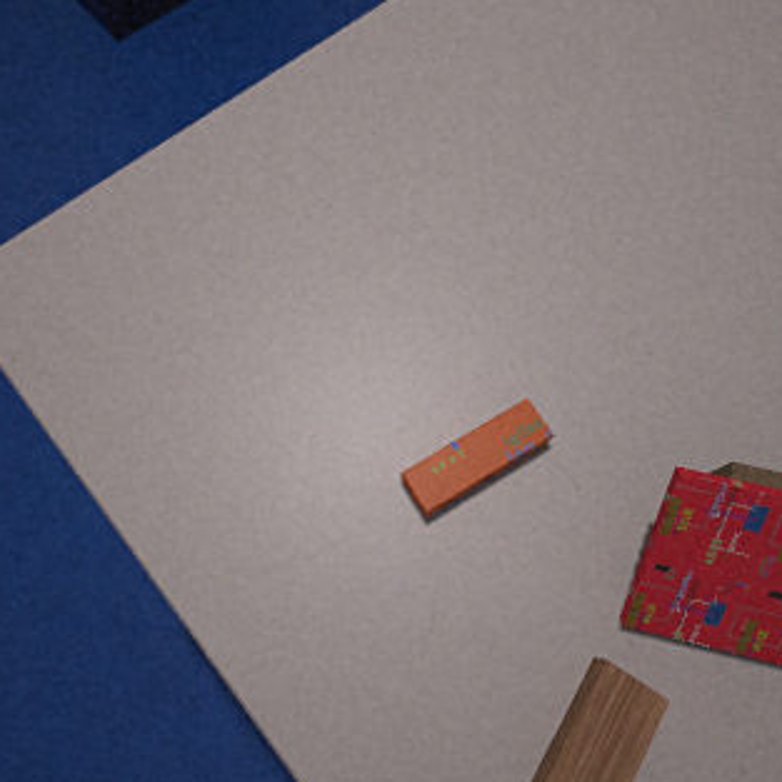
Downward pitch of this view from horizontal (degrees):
69 deg
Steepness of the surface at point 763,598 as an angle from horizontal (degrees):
40 deg
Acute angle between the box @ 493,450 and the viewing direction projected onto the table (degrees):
59 deg
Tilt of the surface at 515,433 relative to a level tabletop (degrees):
0 deg
